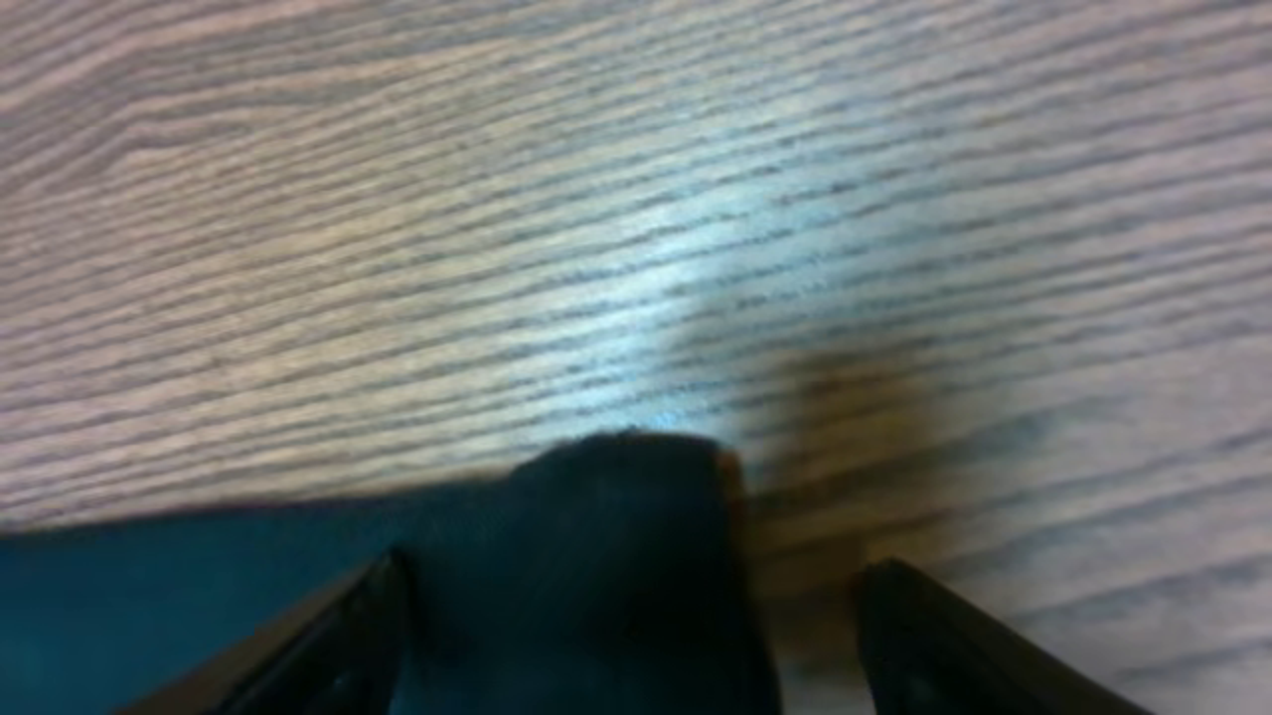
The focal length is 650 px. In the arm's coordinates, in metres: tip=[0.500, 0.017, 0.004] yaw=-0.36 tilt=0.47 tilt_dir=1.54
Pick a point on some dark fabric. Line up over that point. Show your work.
Dark fabric: at (585, 612)
Spot straight below the gripper: (639, 569)
Gap right in the image ≈ -0.009 m
Gap up in the image ≈ -0.008 m
Image right, in the arm's axes = (cos(yaw), sin(yaw)) = (cos(-0.36), sin(-0.36)) = (0.936, -0.352)
Image up, in the arm's axes = (-sin(yaw), cos(yaw)) = (0.352, 0.936)
Move = gap right × image right + gap up × image up = -0.009 × (0.936, -0.352) + (-0.008) × (0.352, 0.936) = (-0.011, -0.004) m
Target = tip + move = (0.500, 0.017) + (-0.011, -0.004) = (0.489, 0.013) m
Distance to move = √((-0.011)² + (-0.004)²) = 0.012 m
Already lined up (within 0.02 m)? 0.012 < 0.02, so yes
